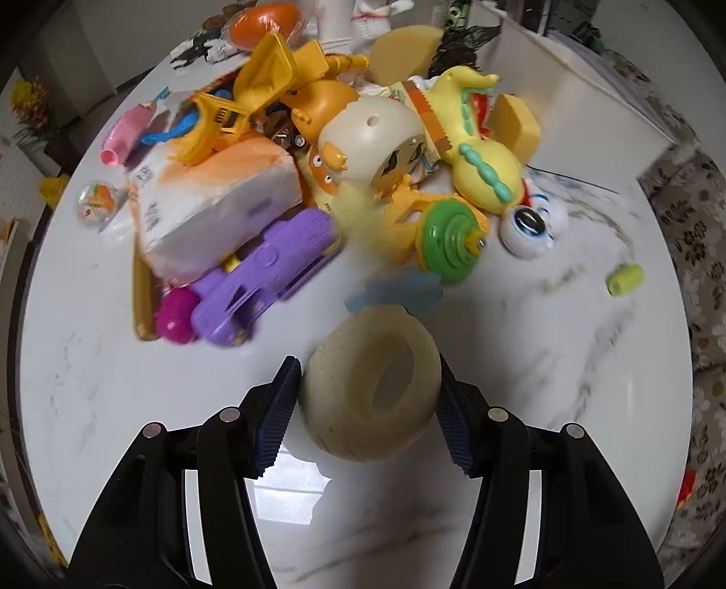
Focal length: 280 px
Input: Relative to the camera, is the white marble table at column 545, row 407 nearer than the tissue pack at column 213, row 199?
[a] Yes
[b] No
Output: [b]
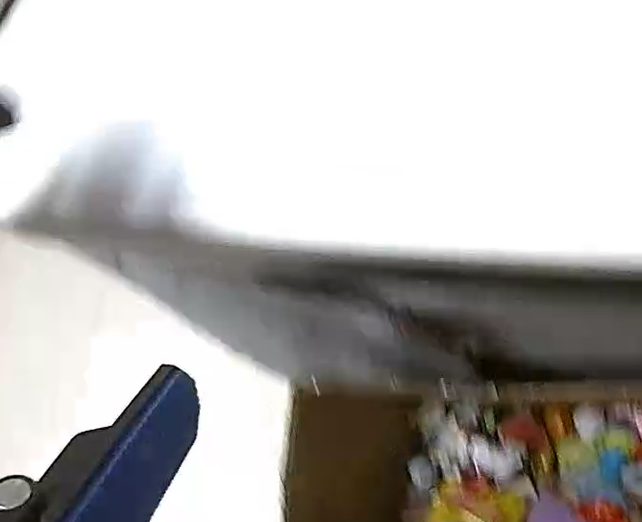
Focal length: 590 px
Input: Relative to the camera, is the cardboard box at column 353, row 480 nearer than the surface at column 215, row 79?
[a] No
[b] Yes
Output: [a]
